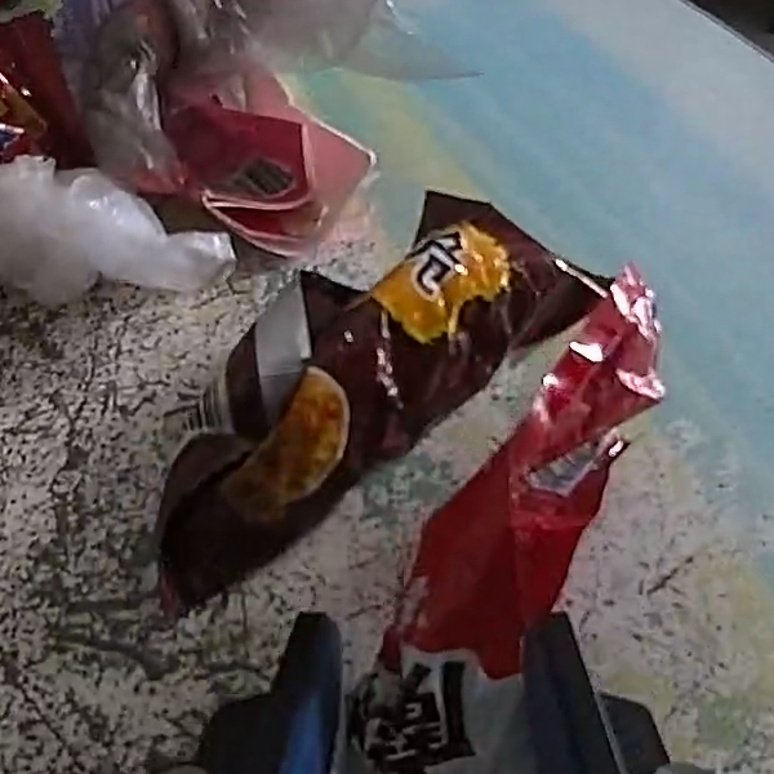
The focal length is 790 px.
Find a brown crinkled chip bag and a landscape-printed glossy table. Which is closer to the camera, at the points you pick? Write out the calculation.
Brown crinkled chip bag: pixel (343, 385), depth: about 13.2 cm
Landscape-printed glossy table: pixel (769, 281), depth: about 20.7 cm
Compare the depths: 13.2 < 20.7
Answer: brown crinkled chip bag
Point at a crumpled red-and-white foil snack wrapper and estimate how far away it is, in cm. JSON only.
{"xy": [511, 592], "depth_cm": 11.0}
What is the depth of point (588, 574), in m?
0.15
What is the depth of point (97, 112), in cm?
17.2
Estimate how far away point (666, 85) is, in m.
0.28
